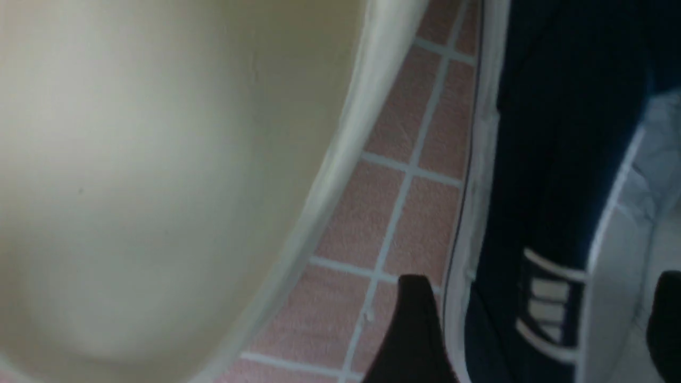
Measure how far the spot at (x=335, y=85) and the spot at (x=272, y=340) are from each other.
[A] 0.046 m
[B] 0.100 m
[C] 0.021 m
[B]
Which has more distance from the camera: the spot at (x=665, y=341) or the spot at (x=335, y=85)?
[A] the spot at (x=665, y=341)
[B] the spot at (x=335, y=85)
[B]
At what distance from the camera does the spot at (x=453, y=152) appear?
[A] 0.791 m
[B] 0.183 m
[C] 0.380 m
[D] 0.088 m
[B]
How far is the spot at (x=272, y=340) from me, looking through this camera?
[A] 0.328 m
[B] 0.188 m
[B]
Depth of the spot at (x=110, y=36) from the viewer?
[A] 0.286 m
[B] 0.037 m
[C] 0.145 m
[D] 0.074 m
[C]
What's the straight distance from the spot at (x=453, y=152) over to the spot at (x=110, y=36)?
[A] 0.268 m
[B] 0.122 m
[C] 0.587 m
[B]
